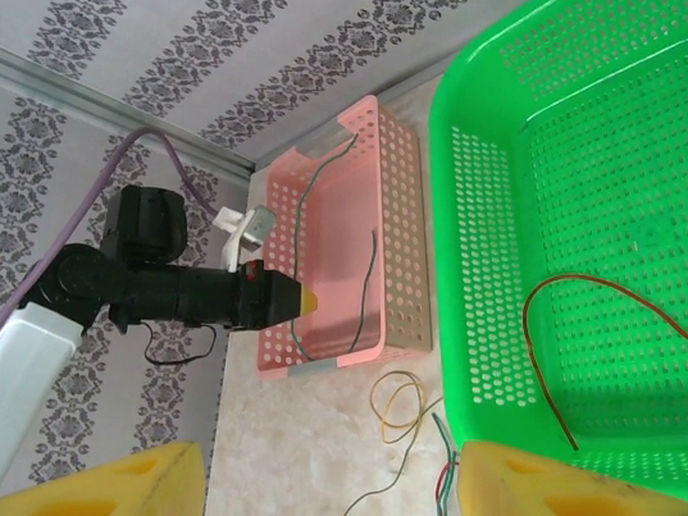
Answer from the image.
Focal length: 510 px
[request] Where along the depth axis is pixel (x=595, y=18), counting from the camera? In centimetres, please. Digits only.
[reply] 40.9
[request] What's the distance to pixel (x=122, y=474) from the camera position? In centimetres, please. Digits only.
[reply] 7.5
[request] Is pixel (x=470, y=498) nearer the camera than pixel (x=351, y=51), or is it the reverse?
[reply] pixel (x=470, y=498)
